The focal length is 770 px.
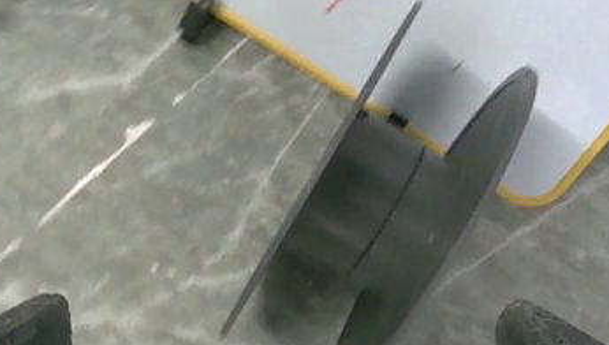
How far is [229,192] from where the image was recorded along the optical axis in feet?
1.633

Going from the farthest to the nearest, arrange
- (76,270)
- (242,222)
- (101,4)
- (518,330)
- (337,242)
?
1. (101,4)
2. (242,222)
3. (76,270)
4. (337,242)
5. (518,330)

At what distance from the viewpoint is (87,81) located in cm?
50.8

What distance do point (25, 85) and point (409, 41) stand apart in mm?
248

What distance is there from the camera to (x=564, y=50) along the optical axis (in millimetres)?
464

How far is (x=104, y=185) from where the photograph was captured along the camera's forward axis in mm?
483

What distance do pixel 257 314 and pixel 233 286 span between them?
0.023m

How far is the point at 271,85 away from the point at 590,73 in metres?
0.208

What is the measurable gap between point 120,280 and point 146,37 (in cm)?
17.1

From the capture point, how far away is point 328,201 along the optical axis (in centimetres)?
37.5

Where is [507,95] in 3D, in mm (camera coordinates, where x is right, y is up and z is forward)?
(101, 38, 381)

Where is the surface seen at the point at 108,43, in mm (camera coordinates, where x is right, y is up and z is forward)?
(-132, 86, 521)

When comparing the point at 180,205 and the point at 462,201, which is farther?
the point at 180,205

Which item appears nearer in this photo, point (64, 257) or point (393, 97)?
point (64, 257)

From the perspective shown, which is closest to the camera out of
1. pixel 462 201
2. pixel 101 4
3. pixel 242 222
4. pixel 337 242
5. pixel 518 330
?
pixel 518 330

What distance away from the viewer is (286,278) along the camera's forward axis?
0.483 metres

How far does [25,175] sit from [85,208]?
4.2 centimetres

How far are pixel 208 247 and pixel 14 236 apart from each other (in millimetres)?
116

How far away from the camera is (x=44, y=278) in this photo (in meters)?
0.454

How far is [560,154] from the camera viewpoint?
0.490 meters

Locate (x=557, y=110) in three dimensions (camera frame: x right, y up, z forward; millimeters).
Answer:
(158, 39, 480)

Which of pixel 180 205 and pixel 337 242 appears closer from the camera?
pixel 337 242

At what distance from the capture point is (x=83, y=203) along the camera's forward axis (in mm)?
476
